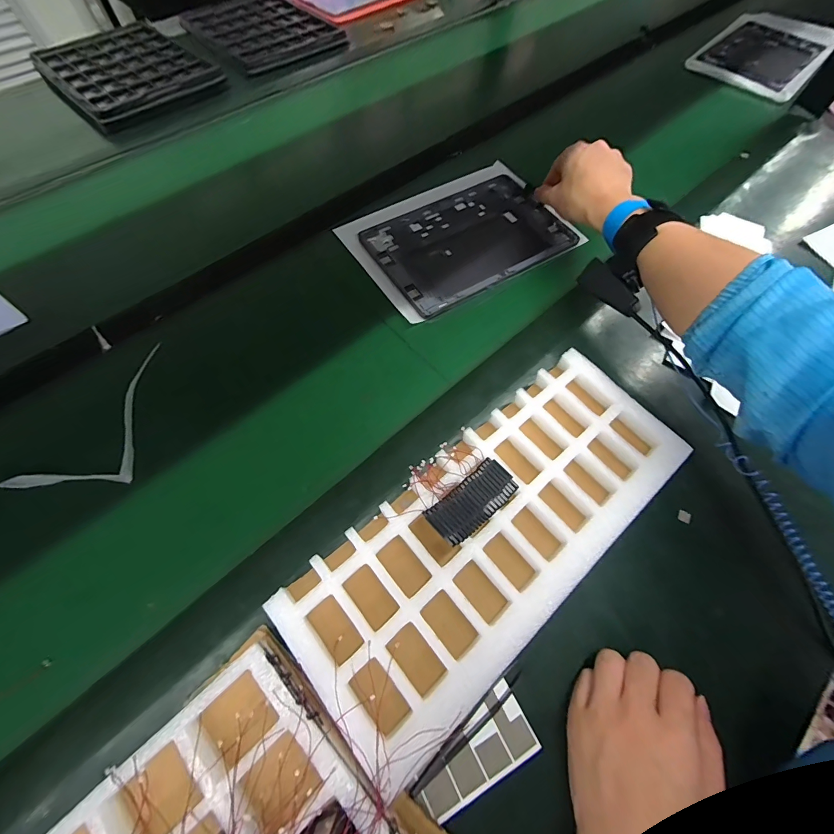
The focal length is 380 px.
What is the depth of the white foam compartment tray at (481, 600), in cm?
32.4
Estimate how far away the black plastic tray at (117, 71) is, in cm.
68.9
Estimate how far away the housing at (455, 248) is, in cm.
51.1
